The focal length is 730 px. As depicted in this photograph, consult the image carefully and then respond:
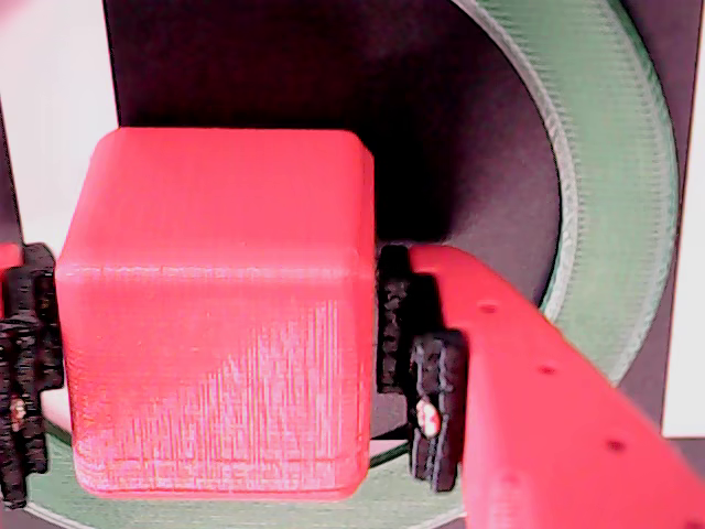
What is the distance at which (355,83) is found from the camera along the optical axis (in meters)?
0.053

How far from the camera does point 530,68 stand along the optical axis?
0.053 m

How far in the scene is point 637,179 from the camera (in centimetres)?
5.6

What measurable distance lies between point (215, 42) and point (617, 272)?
1.45 inches

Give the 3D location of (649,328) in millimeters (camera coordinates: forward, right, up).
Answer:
(62, 24, -6)

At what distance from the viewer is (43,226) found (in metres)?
0.058

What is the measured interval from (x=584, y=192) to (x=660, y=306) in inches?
0.51

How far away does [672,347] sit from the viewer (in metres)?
0.063

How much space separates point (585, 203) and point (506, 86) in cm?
1.1

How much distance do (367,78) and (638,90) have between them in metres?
0.020

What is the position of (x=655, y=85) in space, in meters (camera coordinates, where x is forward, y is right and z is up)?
(0.053, 0.021, 0.013)

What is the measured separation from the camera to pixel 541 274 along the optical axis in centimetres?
6.0

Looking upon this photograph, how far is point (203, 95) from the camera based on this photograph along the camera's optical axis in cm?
5.4

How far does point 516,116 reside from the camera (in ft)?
0.179

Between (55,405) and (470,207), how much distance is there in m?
0.043

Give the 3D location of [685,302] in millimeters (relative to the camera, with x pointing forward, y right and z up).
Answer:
(61, 27, -4)

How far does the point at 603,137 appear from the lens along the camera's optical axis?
54mm

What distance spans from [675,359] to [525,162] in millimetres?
24
